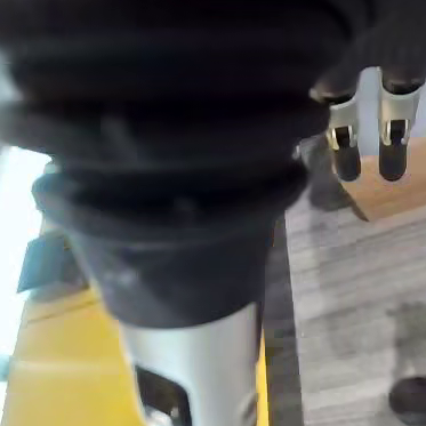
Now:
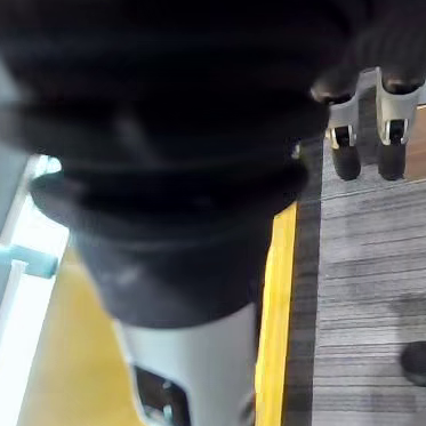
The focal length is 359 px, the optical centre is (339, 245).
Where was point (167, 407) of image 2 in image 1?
on the gripper
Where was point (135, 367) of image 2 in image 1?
on the gripper
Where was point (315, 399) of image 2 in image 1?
out of view
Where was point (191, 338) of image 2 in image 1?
on the gripper
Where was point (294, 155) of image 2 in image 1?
on the gripper
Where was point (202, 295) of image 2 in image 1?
on the gripper
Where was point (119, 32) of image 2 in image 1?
on the gripper
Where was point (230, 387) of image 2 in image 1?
on the gripper
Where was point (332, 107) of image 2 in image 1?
on the gripper
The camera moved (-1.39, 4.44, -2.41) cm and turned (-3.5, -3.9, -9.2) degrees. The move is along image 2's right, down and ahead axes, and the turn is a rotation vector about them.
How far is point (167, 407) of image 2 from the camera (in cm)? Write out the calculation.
Match in image 1: it moves with the camera, so can't triangulate
Depth by eye ≈ 6.7 cm
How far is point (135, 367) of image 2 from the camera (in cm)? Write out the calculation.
Match in image 1: it moves with the camera, so can't triangulate
Depth by eye ≈ 6.5 cm
